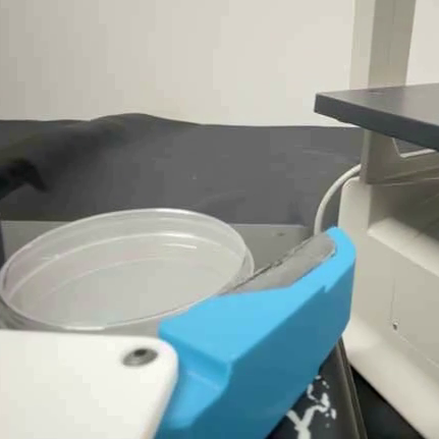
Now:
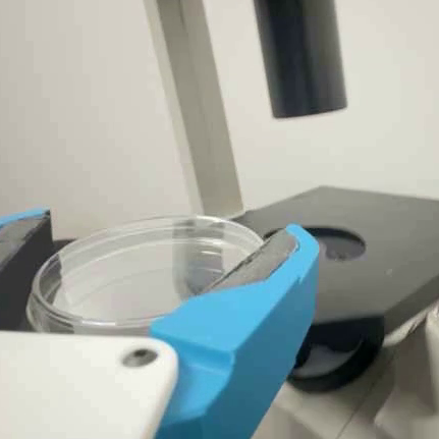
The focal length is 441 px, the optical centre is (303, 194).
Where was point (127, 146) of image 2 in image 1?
[226, 18]
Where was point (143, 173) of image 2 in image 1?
[236, 51]
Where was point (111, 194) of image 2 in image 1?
[201, 67]
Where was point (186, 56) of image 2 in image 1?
out of view
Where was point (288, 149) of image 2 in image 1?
hidden
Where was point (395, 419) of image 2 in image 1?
out of view
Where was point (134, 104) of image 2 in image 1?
out of view
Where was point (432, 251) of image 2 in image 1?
out of view
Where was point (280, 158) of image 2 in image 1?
hidden
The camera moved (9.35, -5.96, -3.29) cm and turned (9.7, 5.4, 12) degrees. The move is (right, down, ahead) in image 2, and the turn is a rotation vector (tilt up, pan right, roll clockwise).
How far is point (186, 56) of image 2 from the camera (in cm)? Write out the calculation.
Match in image 1: out of view, so can't triangulate
Estimated depth ≈ 37.2 cm
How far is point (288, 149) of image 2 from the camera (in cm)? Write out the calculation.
Match in image 1: hidden, so can't triangulate
Estimated depth ≈ 104.6 cm
